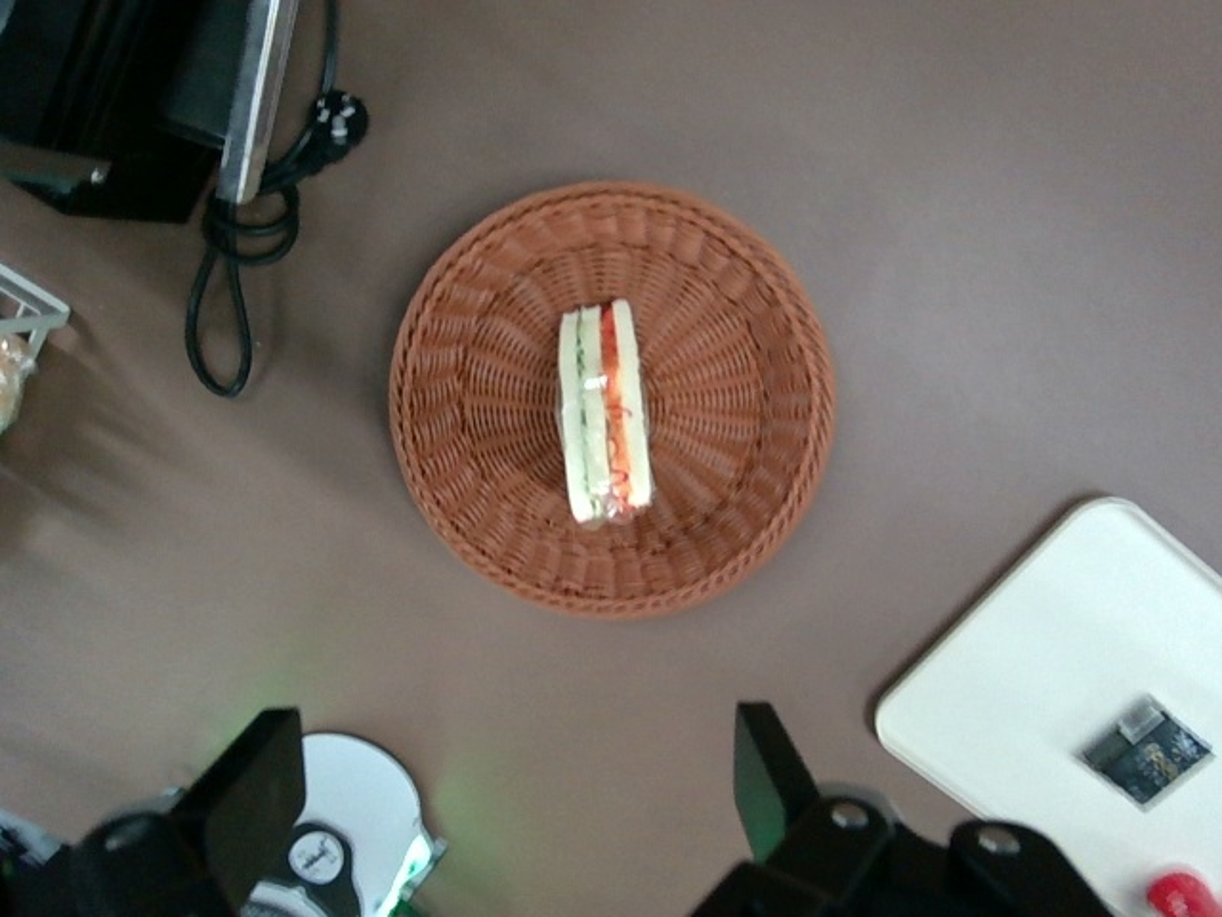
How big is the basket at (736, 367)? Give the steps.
True size: about 29.2 cm
Edge pixels: (390, 401), (833, 401)
Size in the image = 833 - 390 = 443 px
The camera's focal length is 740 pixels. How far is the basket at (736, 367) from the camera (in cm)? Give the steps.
Distance = focal length * true size / size in the image = 740 * 29.2 / 443 = 48.8 cm
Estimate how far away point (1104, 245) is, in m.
0.502
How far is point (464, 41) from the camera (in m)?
0.484
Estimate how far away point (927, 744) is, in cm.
61.0
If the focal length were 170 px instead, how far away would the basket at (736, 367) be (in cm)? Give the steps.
Distance = focal length * true size / size in the image = 170 * 29.2 / 443 = 11.2 cm
